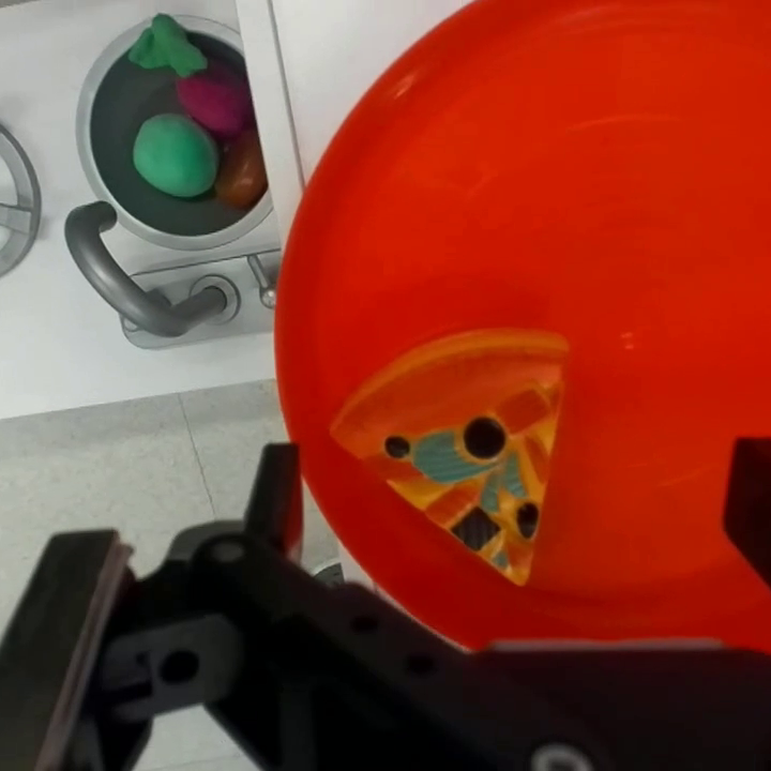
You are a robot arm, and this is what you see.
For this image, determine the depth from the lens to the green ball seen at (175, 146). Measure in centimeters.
59.6 centimeters
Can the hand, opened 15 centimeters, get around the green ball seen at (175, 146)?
Yes
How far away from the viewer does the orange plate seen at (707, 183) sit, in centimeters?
19.8 centimeters
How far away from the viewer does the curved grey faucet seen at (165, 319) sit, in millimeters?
468 millimeters
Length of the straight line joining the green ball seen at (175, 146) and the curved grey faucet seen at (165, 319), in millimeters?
193 millimeters
